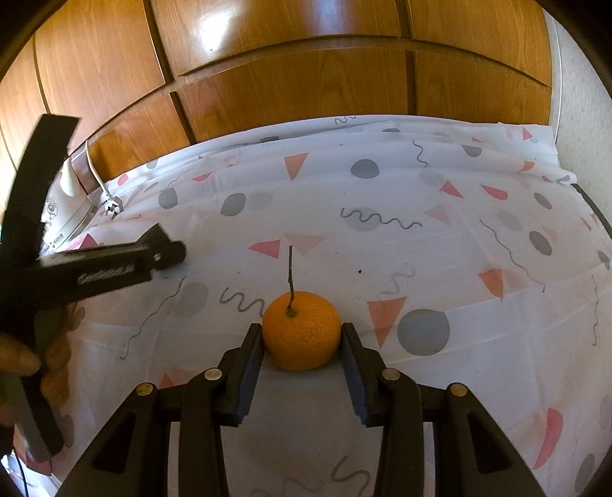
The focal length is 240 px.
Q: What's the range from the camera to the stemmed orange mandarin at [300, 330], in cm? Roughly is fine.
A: 10 cm.
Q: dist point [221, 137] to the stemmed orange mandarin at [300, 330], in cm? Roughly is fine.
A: Roughly 36 cm.
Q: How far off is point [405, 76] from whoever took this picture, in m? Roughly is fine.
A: Estimated at 0.25 m.
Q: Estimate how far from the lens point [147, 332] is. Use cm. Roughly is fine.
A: It's roughly 14 cm from the lens.
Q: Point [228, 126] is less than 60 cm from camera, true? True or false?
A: true
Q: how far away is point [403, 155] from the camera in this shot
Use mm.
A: Around 209 mm.
